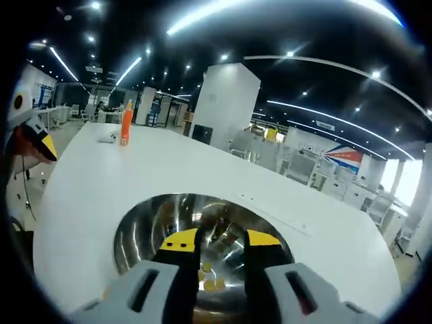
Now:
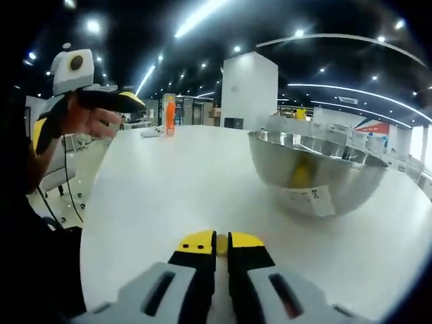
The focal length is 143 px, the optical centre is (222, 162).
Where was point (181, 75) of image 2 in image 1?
[165, 73]
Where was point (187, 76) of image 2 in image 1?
[170, 74]
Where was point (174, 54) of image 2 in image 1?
[162, 50]
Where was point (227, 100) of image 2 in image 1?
[202, 107]
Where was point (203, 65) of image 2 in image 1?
[187, 67]
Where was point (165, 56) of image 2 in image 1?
[153, 51]
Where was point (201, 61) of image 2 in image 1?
[186, 62]
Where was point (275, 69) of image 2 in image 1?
[257, 83]
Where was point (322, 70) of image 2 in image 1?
[305, 93]
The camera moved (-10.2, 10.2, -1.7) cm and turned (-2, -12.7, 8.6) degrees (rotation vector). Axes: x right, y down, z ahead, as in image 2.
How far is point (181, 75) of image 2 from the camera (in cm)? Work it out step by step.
In image 1: (165, 73)
Lens distortion: too large to triangulate
Depth by eye ~ 443.0 cm
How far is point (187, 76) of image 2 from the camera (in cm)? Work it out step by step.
In image 1: (170, 74)
Lens distortion: too large to triangulate
Depth by eye ~ 450.5 cm
